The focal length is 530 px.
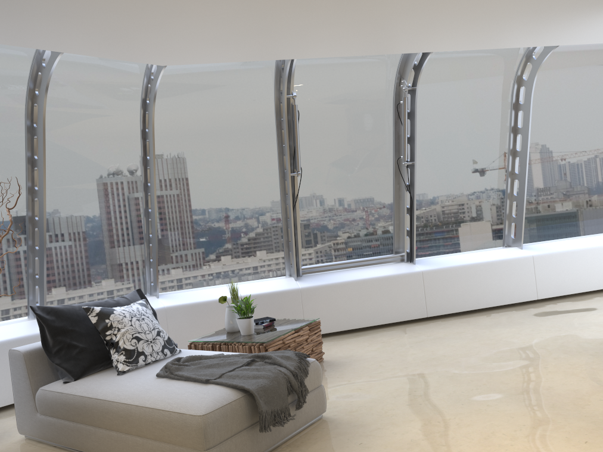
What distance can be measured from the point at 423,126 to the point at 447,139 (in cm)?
38

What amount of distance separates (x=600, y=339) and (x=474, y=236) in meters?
2.50

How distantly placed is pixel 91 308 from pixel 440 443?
2604 mm

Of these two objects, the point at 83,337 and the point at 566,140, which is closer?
the point at 83,337

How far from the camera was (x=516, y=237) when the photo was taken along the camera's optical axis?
708 centimetres

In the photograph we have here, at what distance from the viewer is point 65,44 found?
12.9 ft

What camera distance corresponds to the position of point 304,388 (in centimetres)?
347

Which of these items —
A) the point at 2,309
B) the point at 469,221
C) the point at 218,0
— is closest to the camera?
the point at 218,0

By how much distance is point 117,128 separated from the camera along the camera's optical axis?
5.62 meters

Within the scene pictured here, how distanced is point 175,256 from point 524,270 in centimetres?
440

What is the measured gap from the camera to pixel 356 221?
6.70 metres

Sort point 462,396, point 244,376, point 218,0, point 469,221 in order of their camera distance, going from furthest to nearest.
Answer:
point 469,221, point 462,396, point 218,0, point 244,376

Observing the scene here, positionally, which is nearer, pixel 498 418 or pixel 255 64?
pixel 498 418

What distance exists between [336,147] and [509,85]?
2.36 metres

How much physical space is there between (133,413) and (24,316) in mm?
2891

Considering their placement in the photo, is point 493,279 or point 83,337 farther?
point 493,279

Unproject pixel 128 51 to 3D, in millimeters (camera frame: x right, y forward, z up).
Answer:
(-1385, 4233, 1397)

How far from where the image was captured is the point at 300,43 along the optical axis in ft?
14.8

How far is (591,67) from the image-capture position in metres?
6.81

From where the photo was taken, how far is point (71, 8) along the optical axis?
3.36 meters

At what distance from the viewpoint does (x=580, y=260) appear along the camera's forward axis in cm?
694

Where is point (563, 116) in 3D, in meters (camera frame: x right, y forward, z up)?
(3.46, 6.98, 1.45)

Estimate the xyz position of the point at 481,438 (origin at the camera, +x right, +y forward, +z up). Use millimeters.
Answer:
(1057, 3094, -1243)
